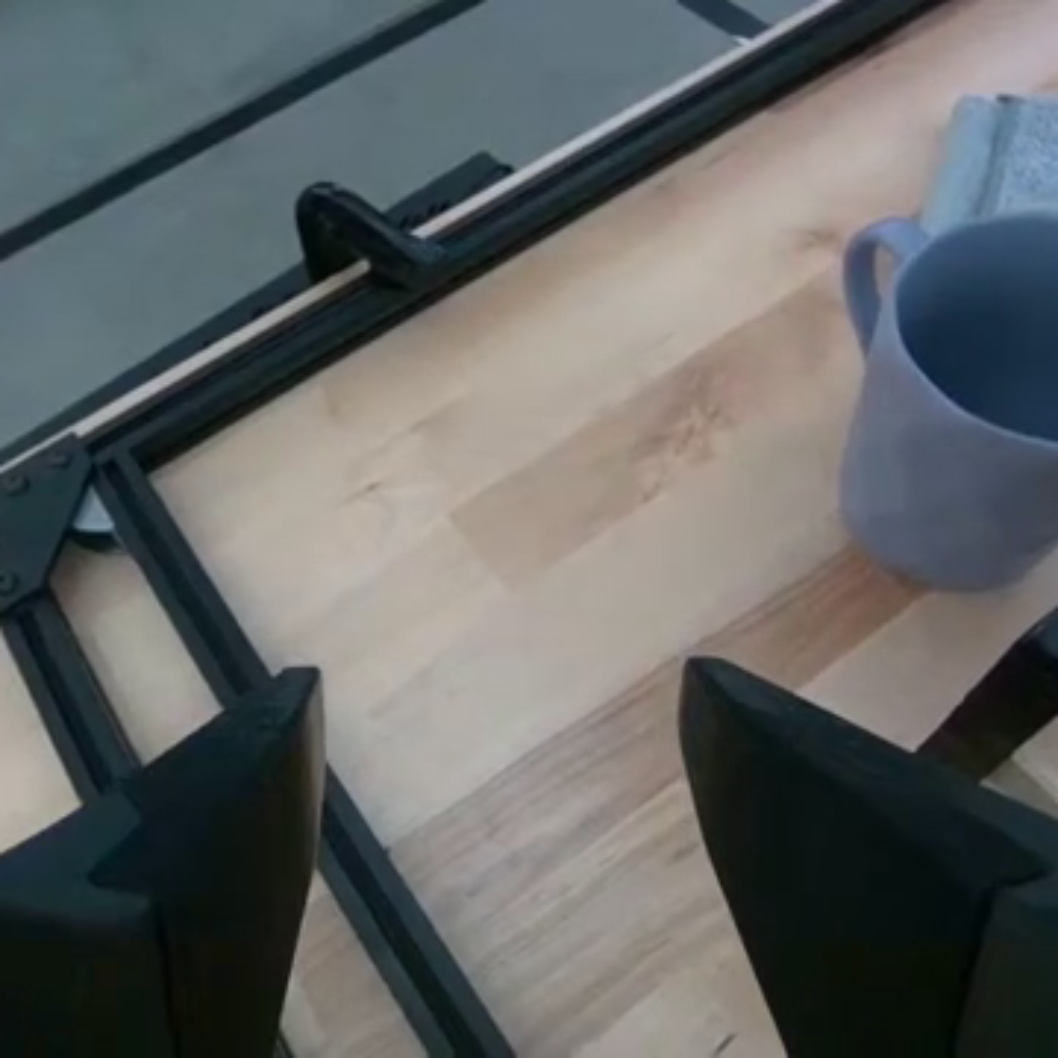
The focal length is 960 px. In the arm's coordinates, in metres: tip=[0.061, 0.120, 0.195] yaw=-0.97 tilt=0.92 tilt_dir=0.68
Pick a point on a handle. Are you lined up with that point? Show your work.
Handle: at (900, 236)
Spot straight below the gripper: (519, 974)
Gap right in the image: about 0.138 m
Gap up in the image: about 0.205 m
Image right, in the arm's axes = (cos(yaw), sin(yaw)) = (cos(-0.97), sin(-0.97)) = (0.565, -0.825)
Image up, in the arm's axes = (-sin(yaw), cos(yaw)) = (0.825, 0.565)
Move = gap right * image right + gap up * image up = 0.138 * (0.565, -0.825) + 0.205 * (0.825, 0.565) = (0.247, 0.002) m
Goal = tip + move = (0.061, 0.120) + (0.247, 0.002) = (0.308, 0.122) m
Length of the move = sqrt(0.247^2 + 0.002^2) = 0.247 m
Lined up (within 0.02 m)? 0.247 >= 0.02, so no
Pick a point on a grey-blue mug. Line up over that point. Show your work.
Grey-blue mug: at (1050, 336)
Spot straight below the gripper: (519, 974)
Gap right in the image: about 0.183 m
Gap up in the image: about 0.175 m
Image right, in the arm's axes = (cos(yaw), sin(yaw)) = (cos(-0.97), sin(-0.97)) = (0.565, -0.825)
Image up, in the arm's axes = (-sin(yaw), cos(yaw)) = (0.825, 0.565)
Move = gap right * image right + gap up * image up = 0.183 * (0.565, -0.825) + 0.175 * (0.825, 0.565) = (0.248, -0.052) m
Goal = tip + move = (0.061, 0.120) + (0.248, -0.052) = (0.309, 0.068) m
Length of the move = sqrt(0.248^2 + (-0.052)^2) = 0.253 m
Already lined up (within 0.02 m)? 0.253 >= 0.02, so no
